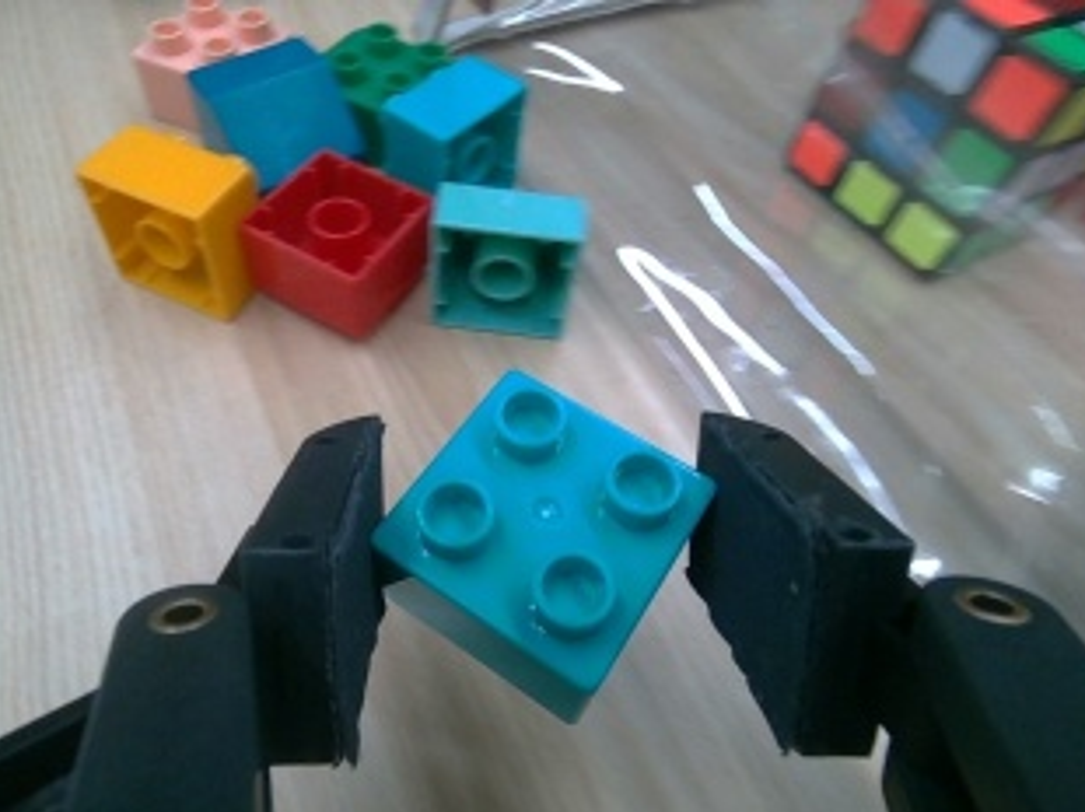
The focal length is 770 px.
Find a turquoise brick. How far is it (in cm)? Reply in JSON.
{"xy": [537, 526], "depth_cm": 8.7}
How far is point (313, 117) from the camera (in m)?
0.184
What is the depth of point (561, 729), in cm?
13.3
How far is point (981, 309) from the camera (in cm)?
19.7
